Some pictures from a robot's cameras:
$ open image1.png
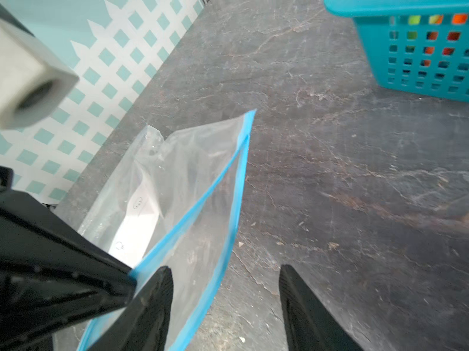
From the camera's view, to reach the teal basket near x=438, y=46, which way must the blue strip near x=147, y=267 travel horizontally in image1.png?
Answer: right
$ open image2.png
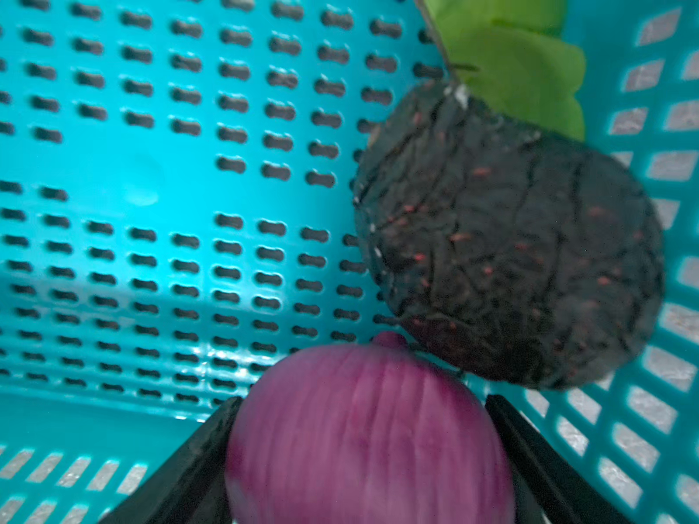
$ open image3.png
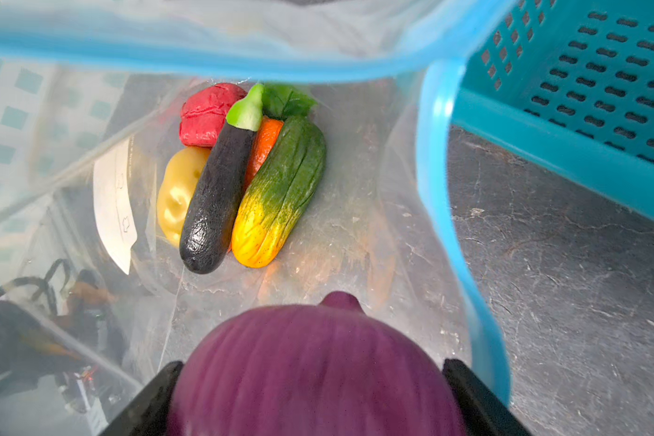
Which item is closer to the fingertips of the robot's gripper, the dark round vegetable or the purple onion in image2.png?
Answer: purple onion
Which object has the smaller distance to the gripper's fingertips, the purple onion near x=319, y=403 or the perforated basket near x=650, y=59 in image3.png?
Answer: purple onion
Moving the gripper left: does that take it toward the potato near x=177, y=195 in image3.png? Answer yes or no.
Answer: Yes.
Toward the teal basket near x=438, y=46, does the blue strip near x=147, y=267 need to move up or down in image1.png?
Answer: up
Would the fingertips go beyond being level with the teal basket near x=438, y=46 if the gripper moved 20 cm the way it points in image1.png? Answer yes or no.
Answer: Yes.
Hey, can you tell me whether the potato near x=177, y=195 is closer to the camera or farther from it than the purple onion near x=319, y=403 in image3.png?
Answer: farther
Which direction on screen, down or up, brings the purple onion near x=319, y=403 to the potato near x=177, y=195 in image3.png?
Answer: up
